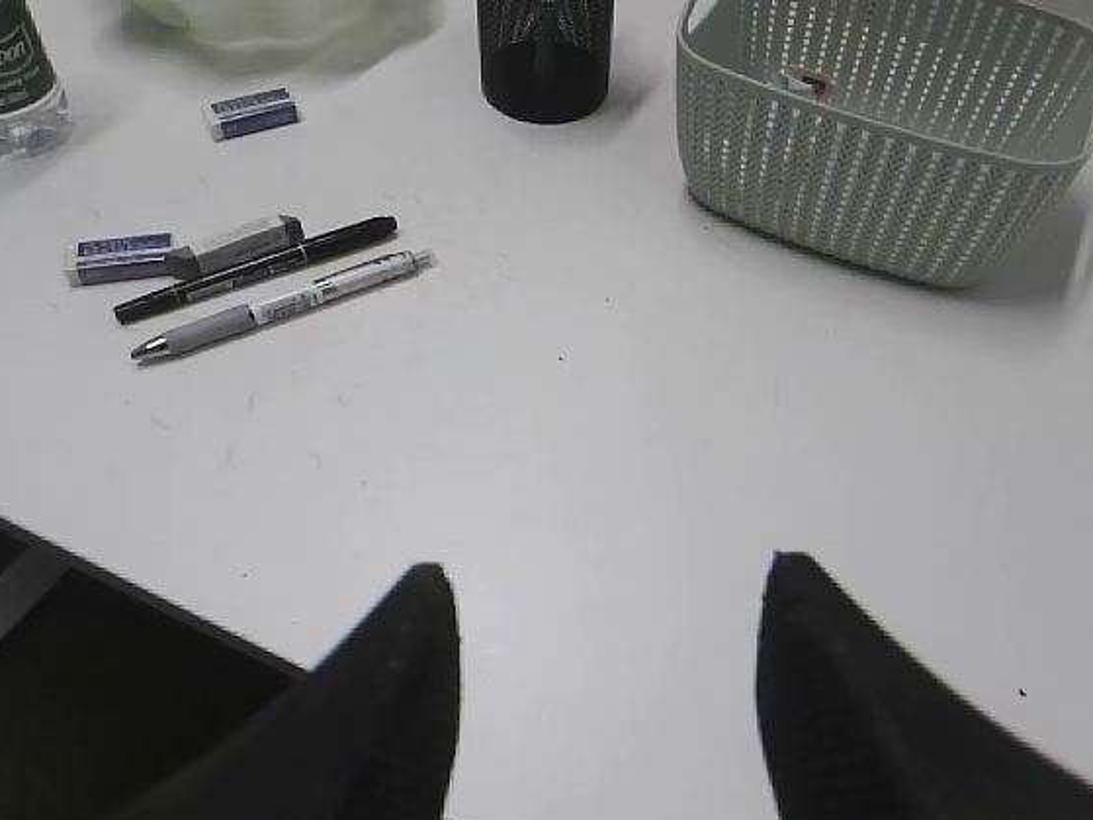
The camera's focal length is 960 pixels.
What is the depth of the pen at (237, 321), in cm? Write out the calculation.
True size ≈ 14.5 cm
Edges: (132, 358), (431, 254)
Size in the image = √((431 - 132)² + (358 - 254)²) = 317 px
Depth = focal length · true size / size in the image = 960 · 14.5 / 317 = 43.9 cm
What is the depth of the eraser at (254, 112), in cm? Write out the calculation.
True size ≈ 4.7 cm
Edges: (208, 124), (293, 102)
Size in the image = √((293 - 208)² + (124 - 102)²) = 88 px
Depth = focal length · true size / size in the image = 960 · 4.7 / 88 = 51.3 cm
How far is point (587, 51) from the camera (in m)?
0.546
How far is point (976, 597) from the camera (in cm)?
38.1
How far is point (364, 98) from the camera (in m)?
0.568
